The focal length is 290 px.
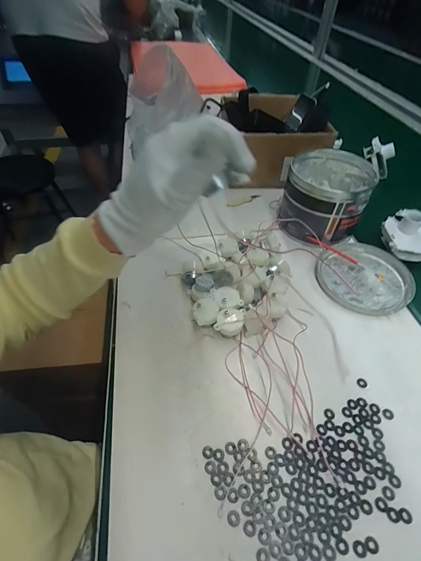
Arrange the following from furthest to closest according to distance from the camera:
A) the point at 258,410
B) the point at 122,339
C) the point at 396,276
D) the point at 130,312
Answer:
the point at 396,276 → the point at 130,312 → the point at 122,339 → the point at 258,410

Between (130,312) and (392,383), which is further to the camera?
(130,312)

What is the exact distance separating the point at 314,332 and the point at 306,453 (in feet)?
0.441

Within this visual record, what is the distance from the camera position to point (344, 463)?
275mm

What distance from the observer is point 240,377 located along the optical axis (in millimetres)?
328

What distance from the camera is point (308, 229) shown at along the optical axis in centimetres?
45.3

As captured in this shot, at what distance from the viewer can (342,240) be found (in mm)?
474

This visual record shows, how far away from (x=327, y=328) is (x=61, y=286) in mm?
310

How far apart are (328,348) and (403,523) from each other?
0.161m

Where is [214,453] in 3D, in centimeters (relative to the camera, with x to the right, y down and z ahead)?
(0.4, 16.3, 27.7)

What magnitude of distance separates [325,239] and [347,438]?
0.947 ft

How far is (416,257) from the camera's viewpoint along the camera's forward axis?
449mm

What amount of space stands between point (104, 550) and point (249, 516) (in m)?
0.118

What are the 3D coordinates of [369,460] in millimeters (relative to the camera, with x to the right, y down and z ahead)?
(149, 170, 277)

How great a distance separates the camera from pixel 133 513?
0.804ft

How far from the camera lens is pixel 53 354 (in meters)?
0.661

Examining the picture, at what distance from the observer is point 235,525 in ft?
0.796

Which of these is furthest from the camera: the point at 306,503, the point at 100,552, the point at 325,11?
the point at 325,11

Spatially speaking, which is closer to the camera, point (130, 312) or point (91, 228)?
point (91, 228)

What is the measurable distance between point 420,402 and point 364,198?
0.883ft

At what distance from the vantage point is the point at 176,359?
340mm

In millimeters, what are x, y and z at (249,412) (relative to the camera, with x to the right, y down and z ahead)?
(40, 136, 303)

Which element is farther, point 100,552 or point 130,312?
point 130,312
